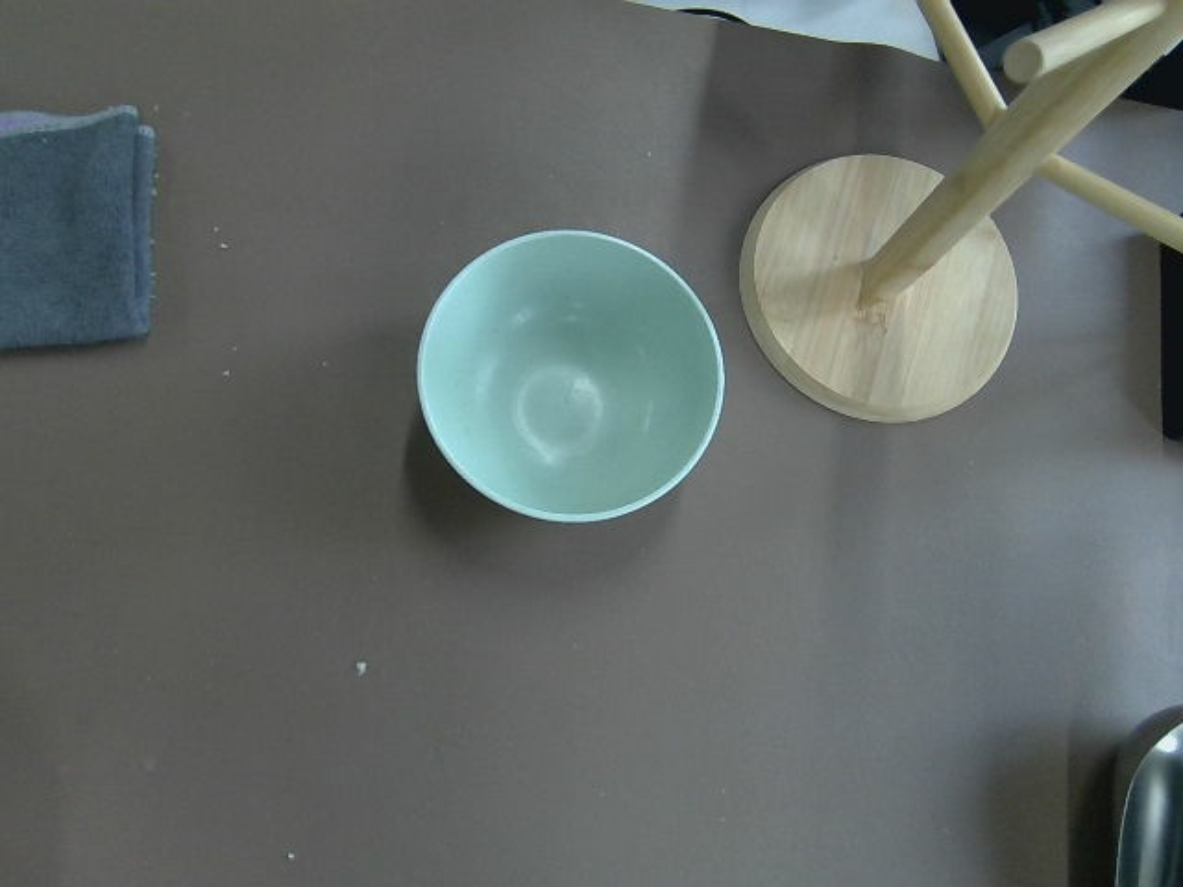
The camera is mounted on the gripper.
I'm curious how wide the green bowl at pixel 573,359 is. Use millimeters. No need to be exact. Just the number.
=> 133
what is distance of the wooden stand at pixel 877,272 to the camera
Use millimeters. No need to be exact. Just the number.
=> 429
